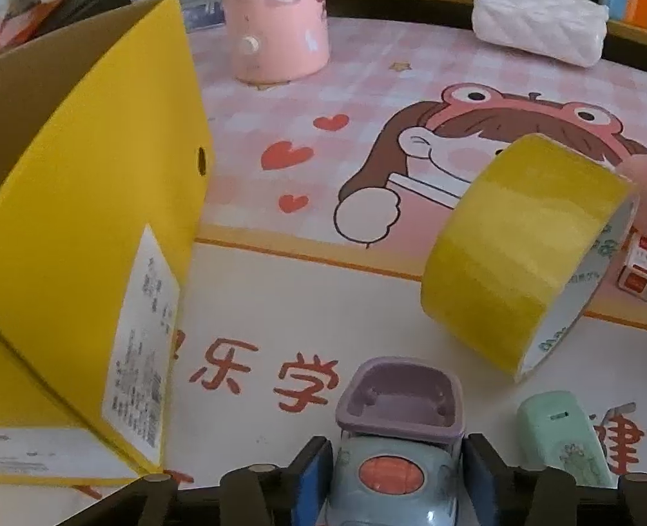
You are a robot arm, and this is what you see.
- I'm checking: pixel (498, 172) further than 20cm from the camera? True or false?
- false
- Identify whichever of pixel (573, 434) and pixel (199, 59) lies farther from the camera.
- pixel (199, 59)
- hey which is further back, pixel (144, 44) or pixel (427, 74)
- pixel (427, 74)
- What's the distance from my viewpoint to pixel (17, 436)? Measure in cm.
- around 13cm
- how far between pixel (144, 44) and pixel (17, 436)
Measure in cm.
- around 16cm
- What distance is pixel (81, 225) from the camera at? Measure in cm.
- around 14cm
